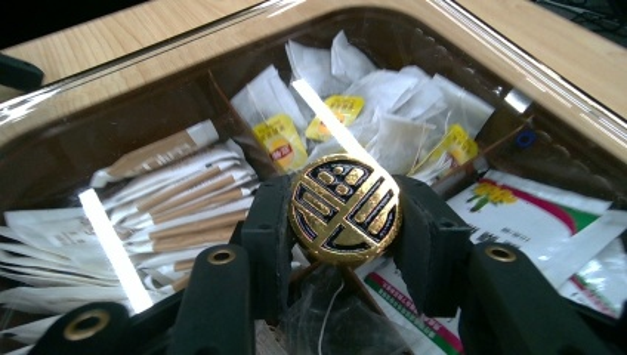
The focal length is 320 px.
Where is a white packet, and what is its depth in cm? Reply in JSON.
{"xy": [176, 145], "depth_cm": 16.5}
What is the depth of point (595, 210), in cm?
14.2
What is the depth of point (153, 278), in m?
0.124
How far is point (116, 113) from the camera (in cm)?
16.5
